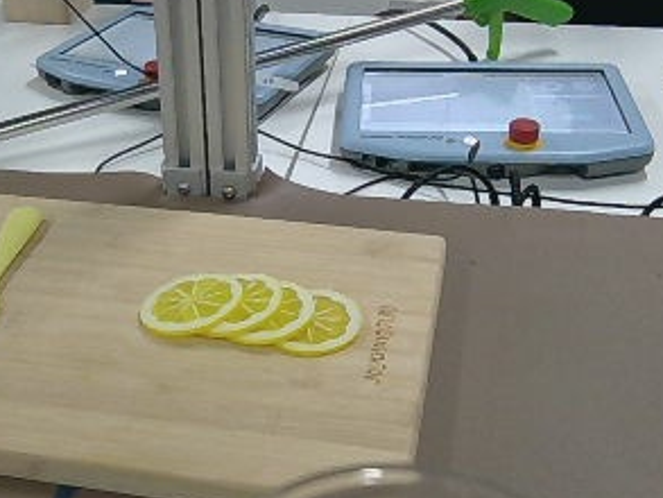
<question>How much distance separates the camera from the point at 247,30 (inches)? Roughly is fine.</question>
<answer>27 in.</answer>
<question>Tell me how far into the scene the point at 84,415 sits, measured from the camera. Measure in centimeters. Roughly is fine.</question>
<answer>52 cm.</answer>
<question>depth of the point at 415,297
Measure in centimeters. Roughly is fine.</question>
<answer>61 cm.</answer>
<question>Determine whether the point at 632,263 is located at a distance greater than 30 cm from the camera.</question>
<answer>Yes.</answer>
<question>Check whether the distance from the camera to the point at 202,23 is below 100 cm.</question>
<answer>Yes.</answer>
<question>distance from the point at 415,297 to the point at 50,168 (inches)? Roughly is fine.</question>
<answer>20 in.</answer>
